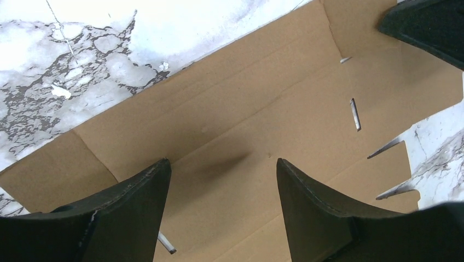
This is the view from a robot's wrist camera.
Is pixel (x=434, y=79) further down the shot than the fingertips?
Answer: no
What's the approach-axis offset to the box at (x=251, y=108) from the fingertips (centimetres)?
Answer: 3.5
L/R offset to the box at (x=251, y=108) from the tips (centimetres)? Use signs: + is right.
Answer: 2.0
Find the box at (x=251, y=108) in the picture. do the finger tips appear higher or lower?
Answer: lower
